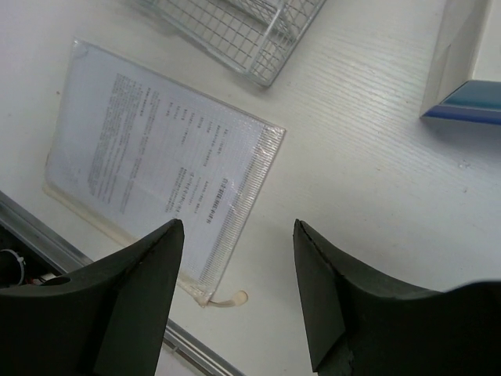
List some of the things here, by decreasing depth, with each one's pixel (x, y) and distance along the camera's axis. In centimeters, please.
1. metal wire basket: [254, 38], 33.4 cm
2. white and blue box: [464, 79], 14.3 cm

